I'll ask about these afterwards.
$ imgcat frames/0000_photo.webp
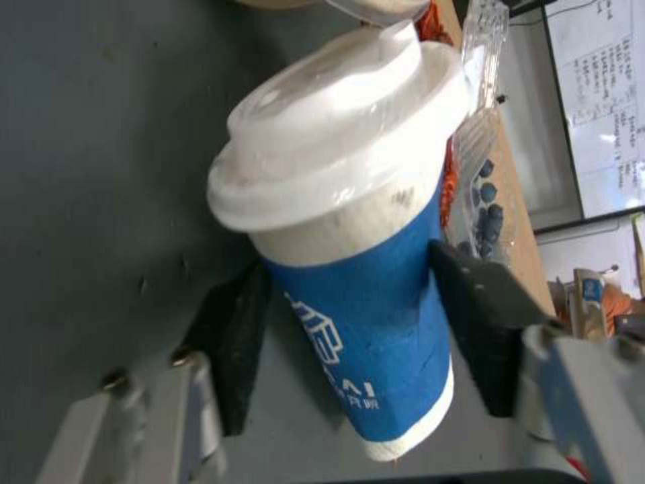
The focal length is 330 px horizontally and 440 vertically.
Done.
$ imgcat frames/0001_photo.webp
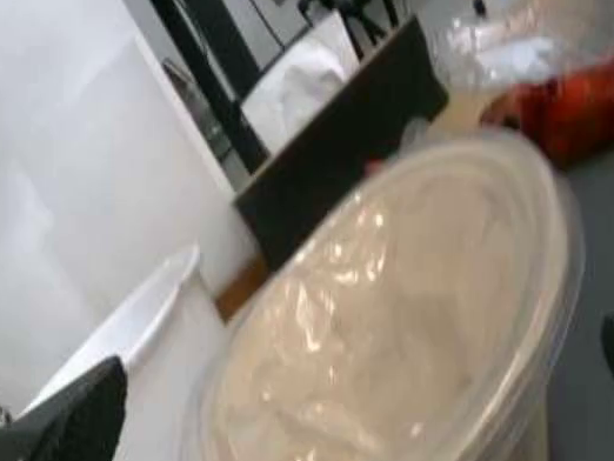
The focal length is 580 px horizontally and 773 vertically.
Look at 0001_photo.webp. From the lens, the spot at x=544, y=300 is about 137 mm away.
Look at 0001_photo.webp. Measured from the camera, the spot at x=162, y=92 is 584 mm away.
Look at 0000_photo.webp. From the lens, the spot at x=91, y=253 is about 93 mm away.
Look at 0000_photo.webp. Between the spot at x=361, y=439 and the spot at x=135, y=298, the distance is 112 mm.
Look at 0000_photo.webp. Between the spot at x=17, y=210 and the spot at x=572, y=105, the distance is 2756 mm.
